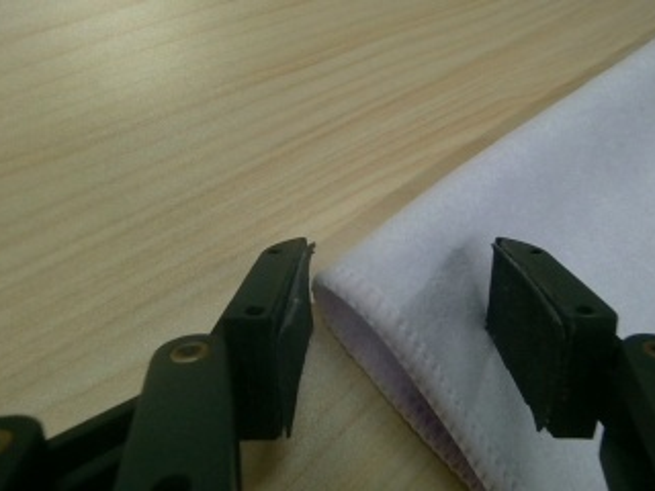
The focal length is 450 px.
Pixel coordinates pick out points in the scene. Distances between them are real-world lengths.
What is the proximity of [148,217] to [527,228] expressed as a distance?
106 mm

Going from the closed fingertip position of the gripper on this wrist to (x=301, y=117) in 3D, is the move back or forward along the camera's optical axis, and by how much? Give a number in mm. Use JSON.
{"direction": "forward", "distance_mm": 33}

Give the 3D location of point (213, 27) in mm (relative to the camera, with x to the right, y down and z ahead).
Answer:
(-40, -77, 158)

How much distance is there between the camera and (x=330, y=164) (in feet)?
0.45

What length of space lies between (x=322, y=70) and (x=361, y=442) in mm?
121

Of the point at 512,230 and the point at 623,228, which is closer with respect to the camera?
the point at 512,230

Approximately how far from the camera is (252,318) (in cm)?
6.9

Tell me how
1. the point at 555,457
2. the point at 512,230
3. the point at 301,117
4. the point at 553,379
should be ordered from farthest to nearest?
the point at 301,117 → the point at 512,230 → the point at 555,457 → the point at 553,379

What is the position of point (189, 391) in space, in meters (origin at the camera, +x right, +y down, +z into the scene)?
(-0.018, 0.019, 0.059)

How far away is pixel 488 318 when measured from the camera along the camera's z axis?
10.0 centimetres

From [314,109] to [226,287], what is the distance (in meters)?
0.07

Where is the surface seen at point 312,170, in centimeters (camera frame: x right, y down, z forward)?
(-0.4, -2.3, 13.6)

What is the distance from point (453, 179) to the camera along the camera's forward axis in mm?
132

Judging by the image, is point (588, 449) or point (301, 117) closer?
point (588, 449)

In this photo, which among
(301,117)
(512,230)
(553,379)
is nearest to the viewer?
(553,379)

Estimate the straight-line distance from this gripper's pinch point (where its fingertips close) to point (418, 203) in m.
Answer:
0.02

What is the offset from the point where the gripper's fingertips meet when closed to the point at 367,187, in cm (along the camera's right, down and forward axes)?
(-0.5, -2.5, 2.3)

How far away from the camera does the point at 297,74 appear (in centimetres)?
15.4

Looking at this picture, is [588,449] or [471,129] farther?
[471,129]

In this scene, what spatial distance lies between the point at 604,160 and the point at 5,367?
0.19 metres

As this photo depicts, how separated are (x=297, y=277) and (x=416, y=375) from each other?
3.1cm

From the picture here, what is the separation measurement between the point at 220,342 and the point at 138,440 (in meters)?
0.02

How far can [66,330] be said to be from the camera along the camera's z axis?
0.341ft

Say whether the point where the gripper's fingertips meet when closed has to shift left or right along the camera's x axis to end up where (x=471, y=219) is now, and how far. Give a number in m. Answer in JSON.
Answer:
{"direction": "right", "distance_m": 0.022}

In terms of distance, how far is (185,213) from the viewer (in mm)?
122

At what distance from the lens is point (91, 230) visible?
11.6 cm

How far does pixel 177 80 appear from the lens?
14.4cm
